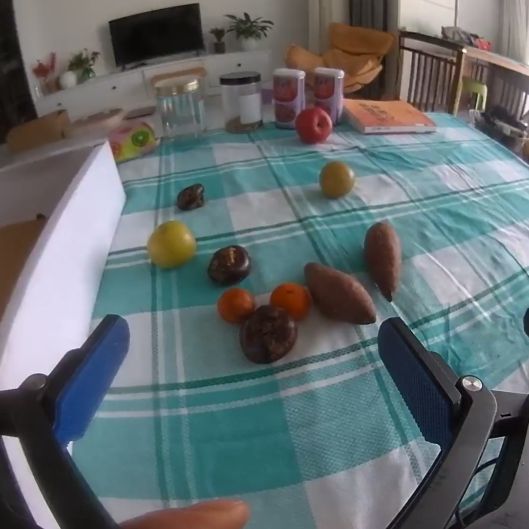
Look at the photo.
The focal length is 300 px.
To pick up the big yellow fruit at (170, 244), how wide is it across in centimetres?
5.2 cm
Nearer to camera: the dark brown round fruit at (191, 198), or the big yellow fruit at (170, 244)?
the big yellow fruit
